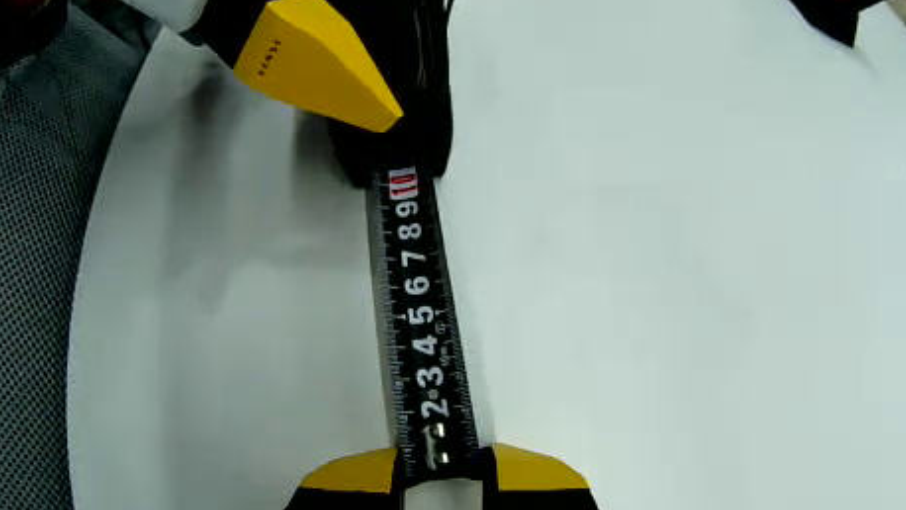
What's the depth of the tape measure at pixel x=424, y=364 in this frame (inches)? Format: JSON
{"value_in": 4.6}
Determine the physical width of the tape measure at pixel x=424, y=364. Report lengths in inches. Format: JSON
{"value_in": 0.9}
